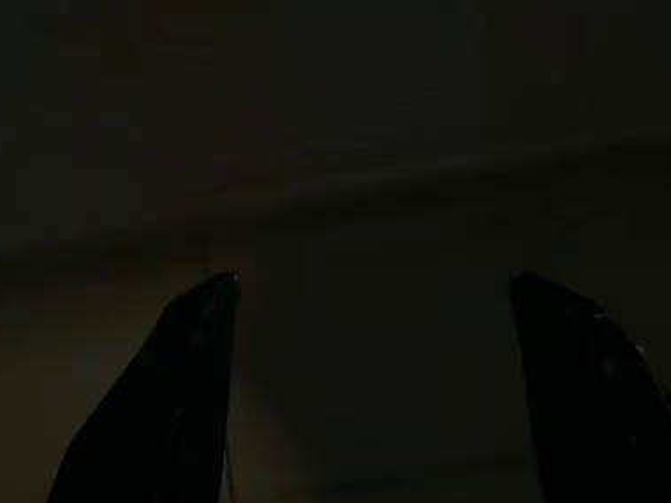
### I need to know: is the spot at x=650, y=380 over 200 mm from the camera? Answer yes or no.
no

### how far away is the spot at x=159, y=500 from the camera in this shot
Looks like 70 mm.

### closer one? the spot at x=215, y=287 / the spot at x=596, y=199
The spot at x=215, y=287, I think.

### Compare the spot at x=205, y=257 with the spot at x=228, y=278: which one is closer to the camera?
The spot at x=228, y=278 is nearer.

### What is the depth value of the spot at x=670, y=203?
The depth is 767 mm.

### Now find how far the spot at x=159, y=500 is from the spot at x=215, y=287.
That's roughly 39 mm.

